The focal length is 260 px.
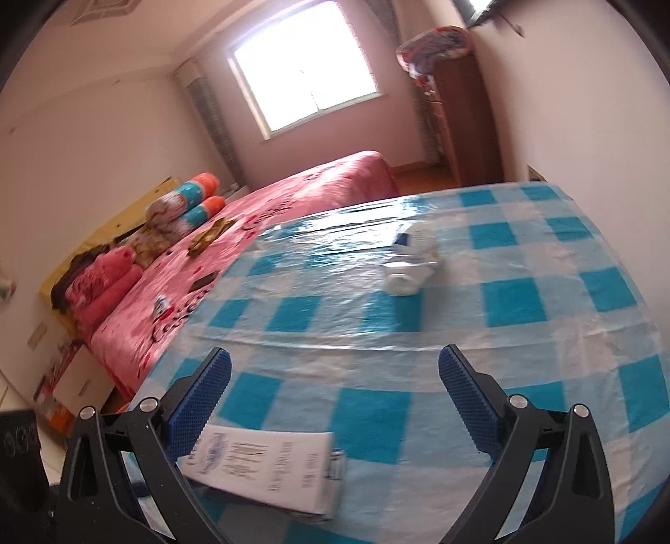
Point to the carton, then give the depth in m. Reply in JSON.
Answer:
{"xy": [268, 464], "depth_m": 0.124}

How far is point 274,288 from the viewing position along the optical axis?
0.347 meters

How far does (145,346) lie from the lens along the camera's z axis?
0.599 metres

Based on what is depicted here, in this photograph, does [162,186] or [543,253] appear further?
[162,186]

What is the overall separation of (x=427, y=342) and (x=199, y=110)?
3.547 m

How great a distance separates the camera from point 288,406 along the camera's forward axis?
0.191m

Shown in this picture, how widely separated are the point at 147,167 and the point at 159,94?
1091 mm

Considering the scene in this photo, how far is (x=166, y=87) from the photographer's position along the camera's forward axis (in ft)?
6.684

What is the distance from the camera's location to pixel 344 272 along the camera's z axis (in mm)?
316

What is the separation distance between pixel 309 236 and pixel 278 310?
181 mm

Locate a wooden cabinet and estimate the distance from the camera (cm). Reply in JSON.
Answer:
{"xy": [460, 126], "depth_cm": 119.6}

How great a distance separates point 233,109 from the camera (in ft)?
8.087

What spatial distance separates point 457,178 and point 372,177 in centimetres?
65.8

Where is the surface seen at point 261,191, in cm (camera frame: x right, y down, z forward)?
(-61.7, -69.9, 193.9)

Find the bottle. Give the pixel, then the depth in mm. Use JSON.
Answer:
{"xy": [412, 264], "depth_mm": 247}

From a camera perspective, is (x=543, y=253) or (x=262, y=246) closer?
(x=543, y=253)

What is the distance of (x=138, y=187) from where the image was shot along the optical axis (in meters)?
1.945

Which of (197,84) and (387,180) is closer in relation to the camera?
(387,180)

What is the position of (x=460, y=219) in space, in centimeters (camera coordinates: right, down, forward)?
(16.8, -7.9, 31.8)

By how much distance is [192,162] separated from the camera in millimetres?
2566

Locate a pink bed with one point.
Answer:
(251, 234)
